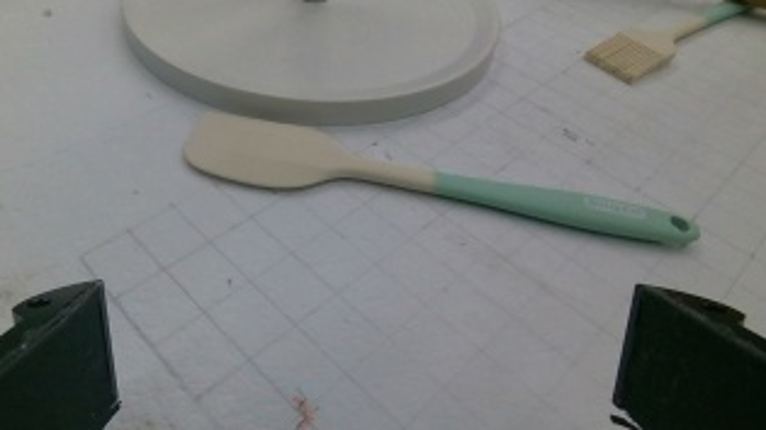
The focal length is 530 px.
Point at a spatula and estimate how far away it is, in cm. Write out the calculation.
Location: (263, 154)
Opposite edges: (189, 141), (697, 226)
Apparent size = √((697 − 189)² + (226 − 141)²) = 515 px
Physical size ≈ 20.7 cm
Distance = focal length × physical size / apparent size = 530 × 20.7 / 515 = 21.3 cm
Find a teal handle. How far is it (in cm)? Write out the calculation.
Location: (582, 210)
Opposite edges: (437, 182), (699, 234)
Apparent size = √((699 − 437)² + (234 − 182)²) = 267 px
Physical size ≈ 10.2 cm
Distance = focal length × physical size / apparent size = 530 × 10.2 / 267 = 20.2 cm
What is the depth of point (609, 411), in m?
0.16
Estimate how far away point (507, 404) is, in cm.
16.1
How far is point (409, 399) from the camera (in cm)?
16.0
